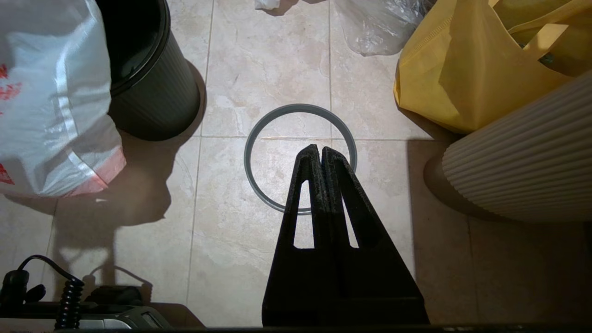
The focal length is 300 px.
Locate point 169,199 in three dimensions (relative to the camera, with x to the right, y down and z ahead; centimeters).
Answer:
(-28.1, 7.0, 65.1)

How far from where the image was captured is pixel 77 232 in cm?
63.2

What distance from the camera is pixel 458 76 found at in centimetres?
55.0

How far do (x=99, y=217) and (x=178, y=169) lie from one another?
7.68 inches

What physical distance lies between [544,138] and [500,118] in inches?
6.34

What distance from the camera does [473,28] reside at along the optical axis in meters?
0.488

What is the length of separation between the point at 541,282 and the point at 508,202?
306 mm

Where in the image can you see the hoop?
(252,153)

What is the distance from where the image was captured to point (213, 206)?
0.649 meters

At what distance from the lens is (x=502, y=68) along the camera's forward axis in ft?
1.415

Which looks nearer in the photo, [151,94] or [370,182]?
[151,94]

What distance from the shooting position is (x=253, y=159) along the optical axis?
0.673 m

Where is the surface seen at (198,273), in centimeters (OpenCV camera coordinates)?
(-20.6, 22.1, 61.8)

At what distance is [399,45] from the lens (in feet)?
2.346

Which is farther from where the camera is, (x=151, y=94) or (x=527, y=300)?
(x=527, y=300)

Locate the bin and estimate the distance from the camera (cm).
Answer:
[152,88], 50.0 cm

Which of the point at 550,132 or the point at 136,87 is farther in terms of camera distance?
the point at 136,87

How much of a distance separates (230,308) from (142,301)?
0.175 m

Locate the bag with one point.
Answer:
[46, 115]

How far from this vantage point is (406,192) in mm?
665
